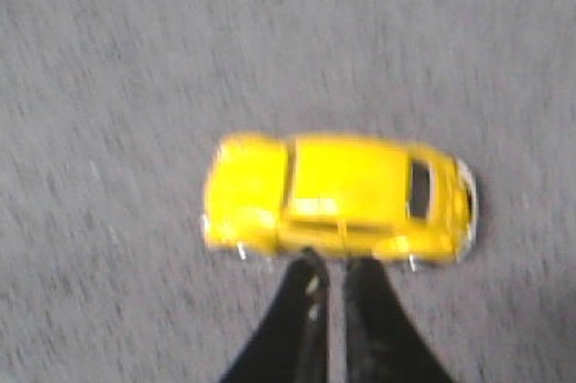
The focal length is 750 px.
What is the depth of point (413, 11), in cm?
37.1
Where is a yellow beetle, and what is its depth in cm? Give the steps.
Pixel: (344, 194)
Edge pixels: (205, 191), (476, 205)
Size in pixels = √((476 - 205)² + (205 - 191)²) = 271 px
Physical size ≈ 11.1 cm
Distance = focal length · physical size / size in pixels = 750 · 11.1 / 271 = 30.7 cm
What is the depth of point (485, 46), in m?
0.357
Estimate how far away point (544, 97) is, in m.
0.342
